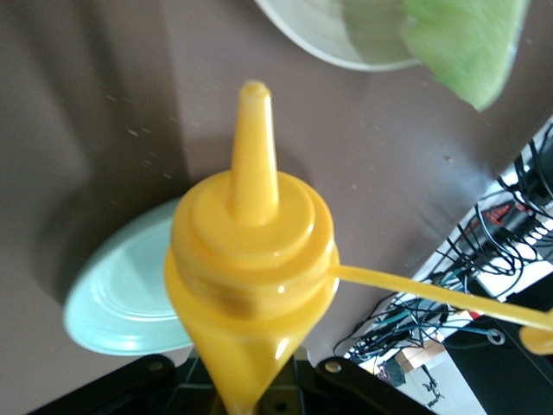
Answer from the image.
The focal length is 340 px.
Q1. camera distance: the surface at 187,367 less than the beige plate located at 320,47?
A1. Yes.

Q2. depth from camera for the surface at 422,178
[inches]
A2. Roughly 14.0 in.

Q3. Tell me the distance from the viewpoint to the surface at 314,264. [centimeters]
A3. About 9.7 cm from the camera.

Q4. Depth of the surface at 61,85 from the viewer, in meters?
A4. About 0.135 m from the camera.

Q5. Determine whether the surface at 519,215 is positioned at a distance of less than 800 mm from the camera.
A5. Yes.

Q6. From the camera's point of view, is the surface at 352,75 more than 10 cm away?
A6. Yes.

